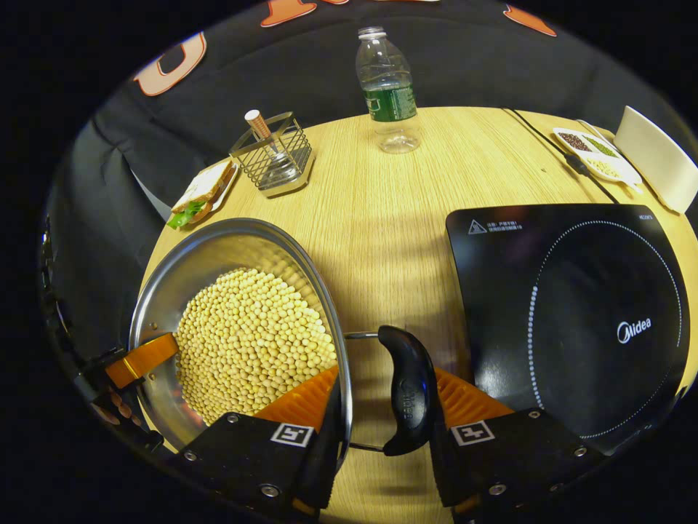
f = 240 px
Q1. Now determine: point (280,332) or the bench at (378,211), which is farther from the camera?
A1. The bench at (378,211)

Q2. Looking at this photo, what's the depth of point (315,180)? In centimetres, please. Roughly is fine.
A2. 30 cm

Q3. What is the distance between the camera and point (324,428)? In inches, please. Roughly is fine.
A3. 3 in

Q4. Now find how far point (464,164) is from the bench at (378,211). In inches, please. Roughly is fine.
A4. 5 in

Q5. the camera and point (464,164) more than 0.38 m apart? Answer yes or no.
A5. No

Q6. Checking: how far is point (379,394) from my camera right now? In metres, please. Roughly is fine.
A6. 0.15 m

